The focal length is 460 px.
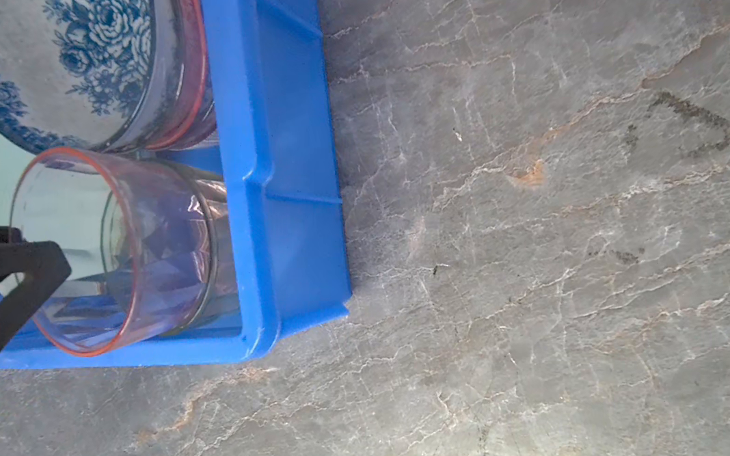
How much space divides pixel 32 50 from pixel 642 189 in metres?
0.33

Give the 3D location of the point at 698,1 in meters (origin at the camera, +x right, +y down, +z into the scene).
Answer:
(0.160, -0.102, 0.208)

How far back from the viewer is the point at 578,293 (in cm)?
23.2

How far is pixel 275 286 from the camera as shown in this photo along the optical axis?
239mm

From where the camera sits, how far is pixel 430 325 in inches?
10.95

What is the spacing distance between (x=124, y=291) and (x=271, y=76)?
0.396 ft

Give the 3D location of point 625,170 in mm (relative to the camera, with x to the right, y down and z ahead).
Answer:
(135, -28, 222)

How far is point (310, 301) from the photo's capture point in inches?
10.50

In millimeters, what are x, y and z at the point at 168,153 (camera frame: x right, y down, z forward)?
(-101, -35, 276)

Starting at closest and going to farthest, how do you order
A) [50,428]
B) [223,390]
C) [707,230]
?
[707,230] → [223,390] → [50,428]

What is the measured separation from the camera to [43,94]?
0.28m

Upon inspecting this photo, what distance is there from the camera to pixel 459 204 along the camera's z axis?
27.0 cm

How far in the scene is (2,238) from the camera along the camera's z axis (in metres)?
0.25

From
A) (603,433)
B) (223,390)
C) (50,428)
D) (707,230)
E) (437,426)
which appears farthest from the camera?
(50,428)

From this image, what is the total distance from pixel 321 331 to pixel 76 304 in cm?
13.9

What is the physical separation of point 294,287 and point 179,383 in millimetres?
203

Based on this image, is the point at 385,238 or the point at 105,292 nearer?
the point at 105,292

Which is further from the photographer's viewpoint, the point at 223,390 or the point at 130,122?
the point at 223,390

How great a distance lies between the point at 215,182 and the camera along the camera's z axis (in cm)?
26.1

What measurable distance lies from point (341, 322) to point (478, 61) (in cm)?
17.5

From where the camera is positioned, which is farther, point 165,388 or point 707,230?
point 165,388

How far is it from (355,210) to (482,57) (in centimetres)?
11.6

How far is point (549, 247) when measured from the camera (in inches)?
9.50
